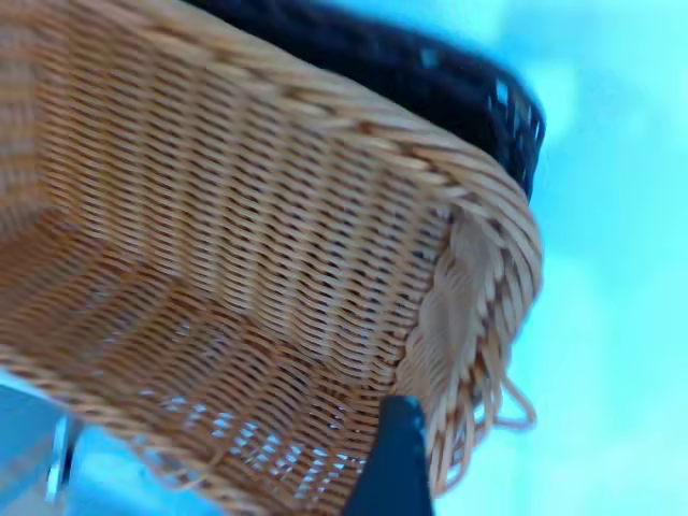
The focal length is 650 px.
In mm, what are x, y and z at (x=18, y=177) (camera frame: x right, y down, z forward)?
(-180, -49, 373)

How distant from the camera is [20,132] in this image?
363 millimetres

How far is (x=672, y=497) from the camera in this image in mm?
400

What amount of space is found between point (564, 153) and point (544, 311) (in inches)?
3.69

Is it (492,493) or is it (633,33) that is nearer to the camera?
(633,33)

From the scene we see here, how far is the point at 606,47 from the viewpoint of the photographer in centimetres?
33.5

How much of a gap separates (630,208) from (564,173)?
0.041 metres

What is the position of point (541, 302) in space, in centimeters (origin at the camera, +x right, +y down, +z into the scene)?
(11.9, 2.3, 38.6)

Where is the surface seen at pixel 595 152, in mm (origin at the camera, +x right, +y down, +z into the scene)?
(136, -60, 350)

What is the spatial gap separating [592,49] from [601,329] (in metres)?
0.156

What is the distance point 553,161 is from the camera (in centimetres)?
35.6

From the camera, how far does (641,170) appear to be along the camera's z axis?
0.352 meters

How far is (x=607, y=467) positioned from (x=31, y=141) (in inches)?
15.32

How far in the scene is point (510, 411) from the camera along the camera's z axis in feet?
1.343

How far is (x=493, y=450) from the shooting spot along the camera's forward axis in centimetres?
41.7

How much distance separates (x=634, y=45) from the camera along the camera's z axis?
13.12 inches

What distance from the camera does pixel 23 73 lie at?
34.9cm

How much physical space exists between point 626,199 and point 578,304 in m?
0.065

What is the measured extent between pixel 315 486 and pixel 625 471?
0.672 ft
